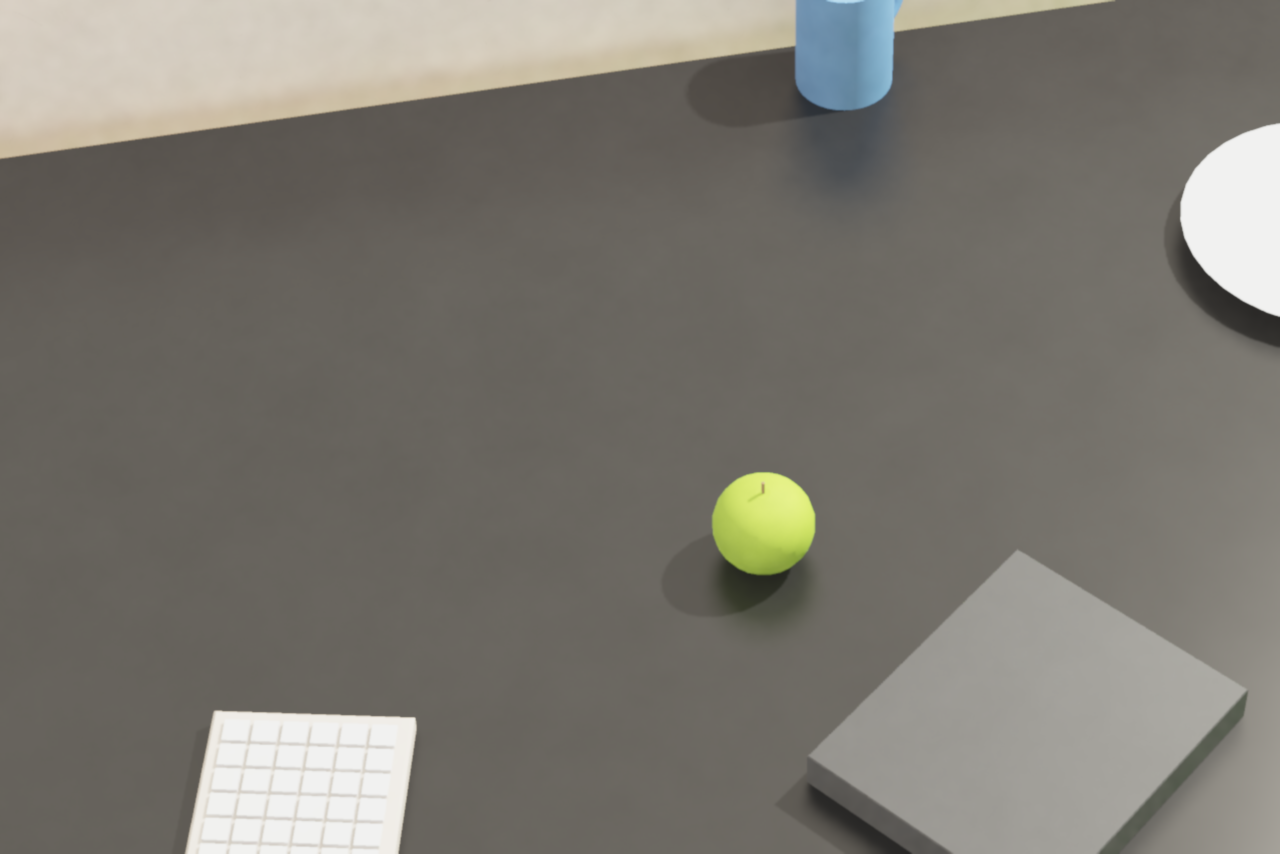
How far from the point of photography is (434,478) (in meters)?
2.102

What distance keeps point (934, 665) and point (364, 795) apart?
37.0 centimetres

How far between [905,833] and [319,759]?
37.1 centimetres

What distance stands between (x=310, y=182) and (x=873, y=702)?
25.85 inches

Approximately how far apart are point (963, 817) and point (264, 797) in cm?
43.5

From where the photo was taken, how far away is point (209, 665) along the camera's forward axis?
2.001 m

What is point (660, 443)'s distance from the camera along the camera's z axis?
2.116 metres

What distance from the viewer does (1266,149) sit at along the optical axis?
2.269 metres

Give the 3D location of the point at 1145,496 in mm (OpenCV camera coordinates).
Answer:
(342, 47, 2067)

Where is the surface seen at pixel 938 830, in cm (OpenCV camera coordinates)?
(18.2, 24.6, 185.8)

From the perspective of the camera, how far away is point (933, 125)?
91.44 inches

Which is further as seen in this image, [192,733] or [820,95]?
[820,95]

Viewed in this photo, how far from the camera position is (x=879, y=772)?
1.889m

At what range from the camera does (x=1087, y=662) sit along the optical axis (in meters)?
1.940

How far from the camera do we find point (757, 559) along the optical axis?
199.8 cm

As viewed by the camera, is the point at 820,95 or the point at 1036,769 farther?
the point at 820,95

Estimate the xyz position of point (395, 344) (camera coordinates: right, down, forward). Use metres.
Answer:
(-0.175, -0.059, 2.190)

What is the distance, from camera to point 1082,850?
1845 millimetres

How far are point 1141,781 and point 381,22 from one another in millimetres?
877

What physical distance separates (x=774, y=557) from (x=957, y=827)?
235 mm
